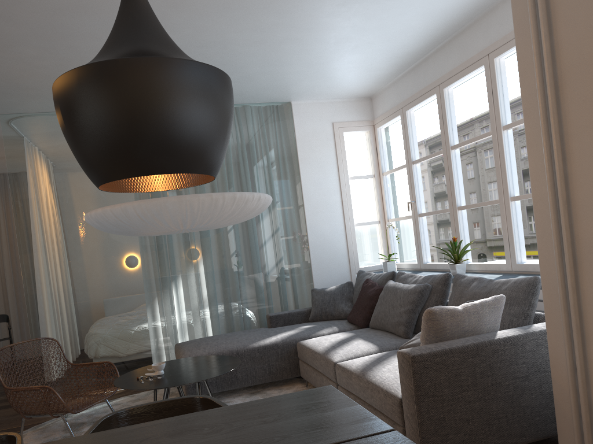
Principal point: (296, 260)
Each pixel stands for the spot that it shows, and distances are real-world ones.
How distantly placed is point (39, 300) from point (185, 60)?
4.51m

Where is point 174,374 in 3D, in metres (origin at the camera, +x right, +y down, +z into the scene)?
(-0.80, 0.75, 3.37)

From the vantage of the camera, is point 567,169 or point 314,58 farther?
point 314,58

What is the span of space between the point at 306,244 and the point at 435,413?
3380 mm

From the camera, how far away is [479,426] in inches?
97.5

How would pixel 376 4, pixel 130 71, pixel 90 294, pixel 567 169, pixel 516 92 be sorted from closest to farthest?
pixel 130 71 < pixel 567 169 < pixel 376 4 < pixel 90 294 < pixel 516 92

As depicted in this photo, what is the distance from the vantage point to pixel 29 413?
378cm

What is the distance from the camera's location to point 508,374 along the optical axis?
2.52m

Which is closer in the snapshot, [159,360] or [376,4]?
[376,4]

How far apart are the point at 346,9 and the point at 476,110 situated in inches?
1012

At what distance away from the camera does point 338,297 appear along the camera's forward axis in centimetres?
513

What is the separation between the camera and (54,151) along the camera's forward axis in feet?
16.2

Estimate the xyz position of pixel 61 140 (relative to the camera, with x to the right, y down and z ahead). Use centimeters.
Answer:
(-228, -117, 497)

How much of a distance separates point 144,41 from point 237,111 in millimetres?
4452

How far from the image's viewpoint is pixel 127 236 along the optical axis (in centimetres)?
513

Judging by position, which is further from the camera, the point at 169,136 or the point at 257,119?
the point at 257,119

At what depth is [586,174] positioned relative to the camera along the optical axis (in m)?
2.00

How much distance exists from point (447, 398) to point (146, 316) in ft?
11.6

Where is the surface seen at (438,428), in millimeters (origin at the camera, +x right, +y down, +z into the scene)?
(669, 797, 2421)

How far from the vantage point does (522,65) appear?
7.38 feet

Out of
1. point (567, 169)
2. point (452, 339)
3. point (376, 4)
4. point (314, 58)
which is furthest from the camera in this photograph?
point (314, 58)

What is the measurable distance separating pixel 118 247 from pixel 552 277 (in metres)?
4.07

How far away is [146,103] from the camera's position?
104 centimetres
